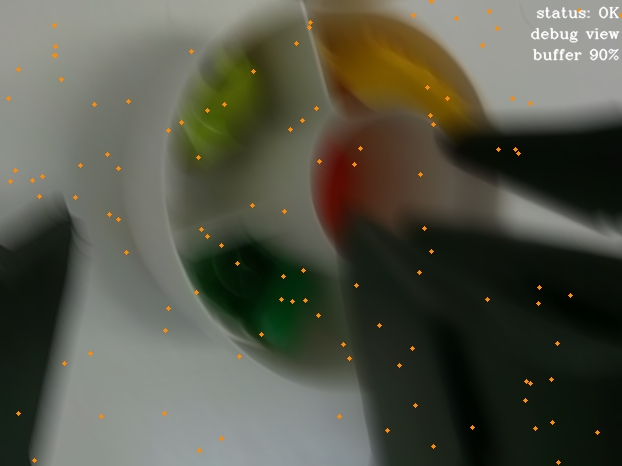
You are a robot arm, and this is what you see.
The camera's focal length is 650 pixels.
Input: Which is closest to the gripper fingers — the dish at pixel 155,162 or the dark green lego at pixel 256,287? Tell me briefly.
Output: The dish — that one's closer.
